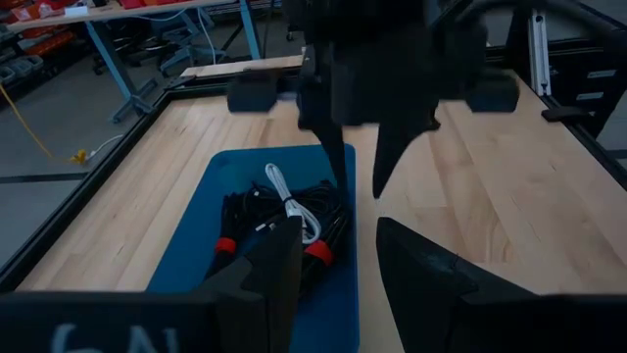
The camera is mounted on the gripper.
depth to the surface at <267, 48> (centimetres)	318.4
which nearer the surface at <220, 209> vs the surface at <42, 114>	surface at <220, 209>
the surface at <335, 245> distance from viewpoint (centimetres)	33.6
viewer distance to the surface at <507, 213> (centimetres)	37.2
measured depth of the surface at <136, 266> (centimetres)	38.5
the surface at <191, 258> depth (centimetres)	33.9
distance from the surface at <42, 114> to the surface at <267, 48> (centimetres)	229.6
